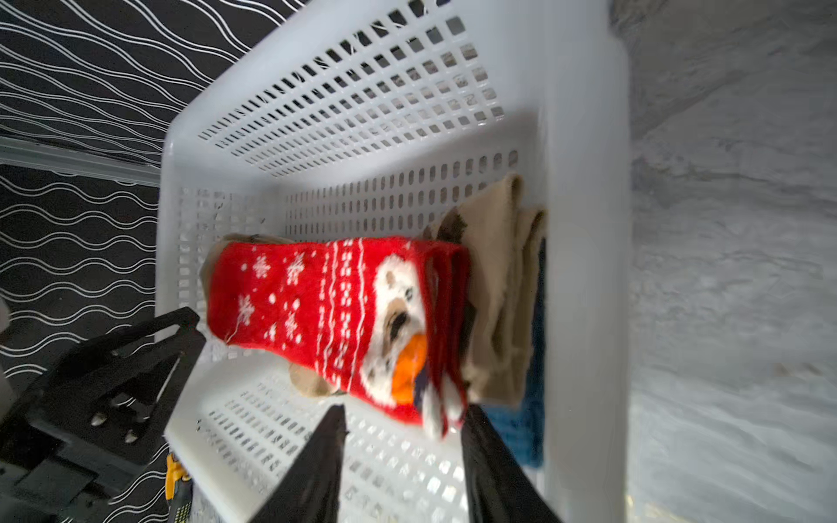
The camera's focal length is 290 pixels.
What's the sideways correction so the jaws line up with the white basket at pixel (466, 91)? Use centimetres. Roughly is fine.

3 to the right

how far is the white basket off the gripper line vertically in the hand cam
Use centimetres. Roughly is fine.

9 up

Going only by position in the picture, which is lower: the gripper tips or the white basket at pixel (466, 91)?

the gripper tips

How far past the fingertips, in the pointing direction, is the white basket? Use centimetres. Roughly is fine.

12

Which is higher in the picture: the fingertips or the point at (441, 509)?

the fingertips

